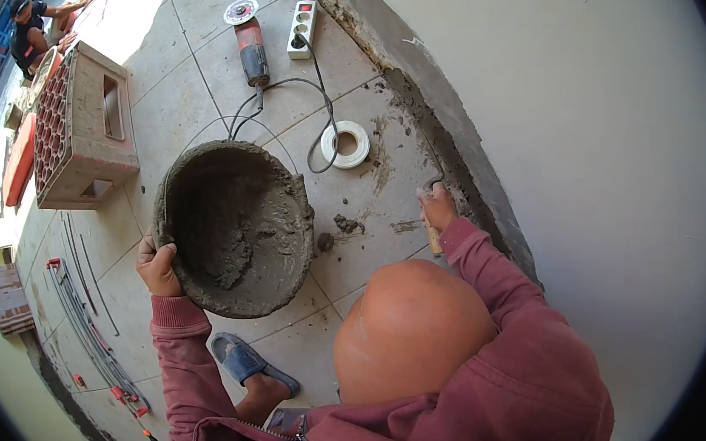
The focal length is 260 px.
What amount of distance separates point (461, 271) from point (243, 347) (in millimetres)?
543

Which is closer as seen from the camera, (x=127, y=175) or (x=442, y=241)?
(x=442, y=241)

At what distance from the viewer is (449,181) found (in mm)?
586

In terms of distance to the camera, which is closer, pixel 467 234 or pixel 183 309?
pixel 183 309

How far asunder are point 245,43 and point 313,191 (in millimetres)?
408

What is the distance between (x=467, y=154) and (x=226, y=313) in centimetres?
49.9

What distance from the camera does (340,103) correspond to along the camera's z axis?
1.867 feet

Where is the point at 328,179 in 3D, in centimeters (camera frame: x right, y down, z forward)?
(-5.5, -9.2, 58.1)

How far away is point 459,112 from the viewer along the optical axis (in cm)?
39.4

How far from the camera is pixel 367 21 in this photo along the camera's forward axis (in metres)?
0.426

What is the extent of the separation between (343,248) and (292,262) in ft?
0.501

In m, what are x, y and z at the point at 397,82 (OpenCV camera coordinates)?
(0.106, -0.313, 0.532)

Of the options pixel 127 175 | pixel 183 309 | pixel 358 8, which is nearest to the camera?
pixel 183 309

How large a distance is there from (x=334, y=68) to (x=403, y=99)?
0.188 metres

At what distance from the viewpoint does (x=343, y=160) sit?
549 millimetres

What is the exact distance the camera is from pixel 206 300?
0.315m

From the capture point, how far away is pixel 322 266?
0.591m

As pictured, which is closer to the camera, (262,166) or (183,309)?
(183,309)

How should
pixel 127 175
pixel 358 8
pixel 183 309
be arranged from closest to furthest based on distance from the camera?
pixel 183 309, pixel 358 8, pixel 127 175

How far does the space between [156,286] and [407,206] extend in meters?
0.511

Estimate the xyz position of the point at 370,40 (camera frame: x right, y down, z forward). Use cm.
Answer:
(4.6, -40.5, 48.9)

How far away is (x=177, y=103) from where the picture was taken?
55.3cm

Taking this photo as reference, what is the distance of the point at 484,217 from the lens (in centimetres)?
56.1
